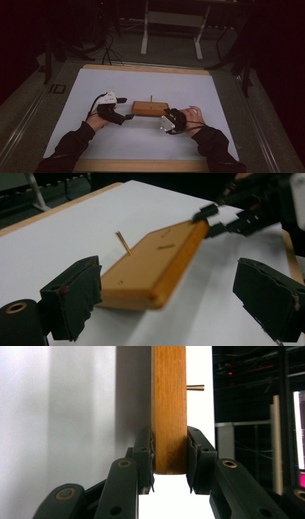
Work out how far pixel <203, 479> is from the camera's viewpoint.
A) 4.3 cm
B) 12.0 cm
C) 20.0 cm
D) 7.2 cm
=> D
How far is pixel <262, 401> to the block seen at <169, 411>?
A) 101.3 cm
B) 188.4 cm
C) 350.2 cm
=> B
How far from pixel <185, 499> is pixel <87, 442>?
A) 98.4 cm
B) 20.8 cm
C) 9.5 cm
D) 45.2 cm
=> B
